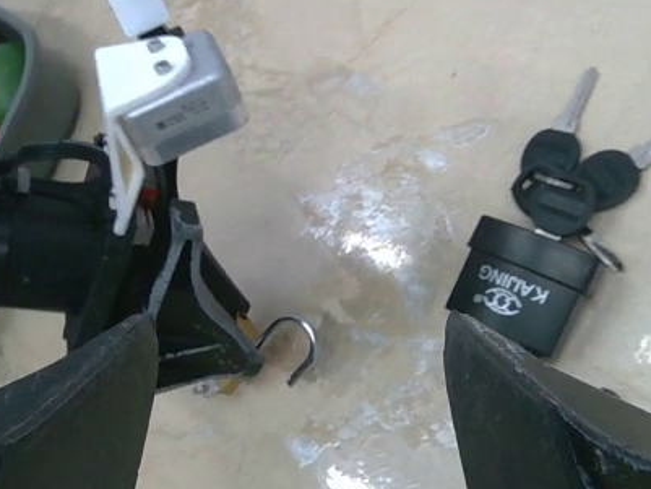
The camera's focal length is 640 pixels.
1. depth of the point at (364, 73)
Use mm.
about 386 mm
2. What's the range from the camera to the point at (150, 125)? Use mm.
about 216 mm
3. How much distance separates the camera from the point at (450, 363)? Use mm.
about 143 mm
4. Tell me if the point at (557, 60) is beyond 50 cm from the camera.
no
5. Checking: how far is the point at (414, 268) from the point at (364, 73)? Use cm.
about 12.8 cm
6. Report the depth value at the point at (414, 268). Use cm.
about 33.4 cm
